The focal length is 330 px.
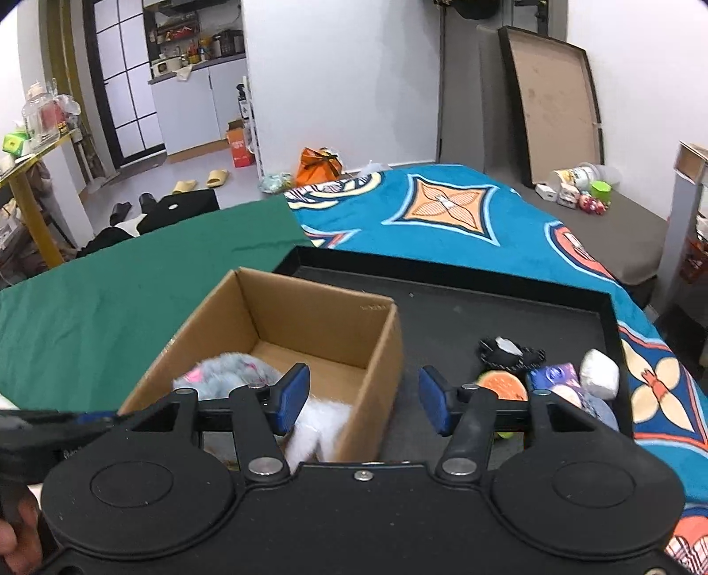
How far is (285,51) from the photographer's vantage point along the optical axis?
3.705ft

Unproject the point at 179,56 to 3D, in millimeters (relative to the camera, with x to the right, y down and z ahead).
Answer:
(-1471, -1880, 1820)

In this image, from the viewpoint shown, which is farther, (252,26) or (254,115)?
(254,115)

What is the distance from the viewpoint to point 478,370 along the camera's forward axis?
303 millimetres

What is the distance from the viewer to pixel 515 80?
58.5 centimetres

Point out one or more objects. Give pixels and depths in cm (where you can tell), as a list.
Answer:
- black tray [495, 309]: 35.8 cm
- white block [599, 376]: 24.8 cm
- plastic wad [316, 427]: 22.4 cm
- purple packet [555, 378]: 26.2 cm
- burger toy [504, 387]
- plush [230, 376]: 21.1 cm

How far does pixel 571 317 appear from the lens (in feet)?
1.10

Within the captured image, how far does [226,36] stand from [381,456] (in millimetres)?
2960

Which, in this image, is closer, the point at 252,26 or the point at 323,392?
the point at 323,392

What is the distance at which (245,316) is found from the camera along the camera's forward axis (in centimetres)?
30.3

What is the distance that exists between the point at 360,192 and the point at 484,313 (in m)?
0.35

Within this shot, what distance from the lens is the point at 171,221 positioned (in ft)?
3.45

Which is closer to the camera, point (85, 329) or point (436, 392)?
point (436, 392)

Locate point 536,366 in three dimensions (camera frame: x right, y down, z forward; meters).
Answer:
(0.164, 0.071, 0.278)

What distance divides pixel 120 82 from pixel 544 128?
3.30m

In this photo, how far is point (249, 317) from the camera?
311 millimetres

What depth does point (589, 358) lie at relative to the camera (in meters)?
0.27

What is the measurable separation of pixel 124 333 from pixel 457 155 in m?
1.58
